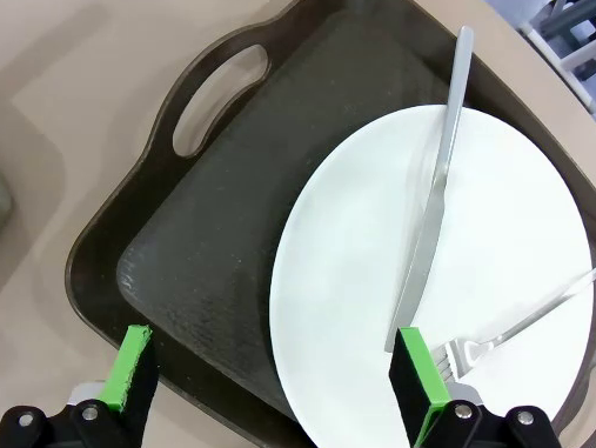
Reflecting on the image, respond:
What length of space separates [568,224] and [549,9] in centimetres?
167.3

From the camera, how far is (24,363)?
0.680 feet

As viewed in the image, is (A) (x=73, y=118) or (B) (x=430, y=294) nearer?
(A) (x=73, y=118)

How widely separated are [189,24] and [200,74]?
0.042m

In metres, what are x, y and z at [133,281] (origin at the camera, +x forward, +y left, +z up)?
(0.229, 0.093, -0.033)

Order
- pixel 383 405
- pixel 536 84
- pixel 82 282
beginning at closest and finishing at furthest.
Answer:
pixel 82 282
pixel 383 405
pixel 536 84

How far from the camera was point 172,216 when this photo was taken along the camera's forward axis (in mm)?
237

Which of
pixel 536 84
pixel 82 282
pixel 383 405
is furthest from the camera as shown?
pixel 536 84

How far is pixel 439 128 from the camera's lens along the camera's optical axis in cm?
27.2

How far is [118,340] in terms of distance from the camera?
0.723ft

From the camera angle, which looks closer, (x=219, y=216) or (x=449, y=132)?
(x=219, y=216)

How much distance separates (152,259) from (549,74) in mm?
353

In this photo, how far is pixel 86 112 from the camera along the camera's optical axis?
23.2 cm

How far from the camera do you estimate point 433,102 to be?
0.284m

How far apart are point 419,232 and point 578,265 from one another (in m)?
0.154

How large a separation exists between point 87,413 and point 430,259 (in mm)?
230

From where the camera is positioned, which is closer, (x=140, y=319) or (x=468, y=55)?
(x=140, y=319)

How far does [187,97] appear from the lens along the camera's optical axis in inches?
9.59

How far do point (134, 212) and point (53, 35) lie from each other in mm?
137

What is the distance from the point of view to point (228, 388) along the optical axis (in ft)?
0.766

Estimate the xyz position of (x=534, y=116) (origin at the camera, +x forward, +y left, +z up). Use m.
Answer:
(0.295, -0.188, 0.084)

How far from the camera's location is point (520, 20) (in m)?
1.395

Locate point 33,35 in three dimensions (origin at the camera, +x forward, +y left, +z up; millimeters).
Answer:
(227, 177, 126)
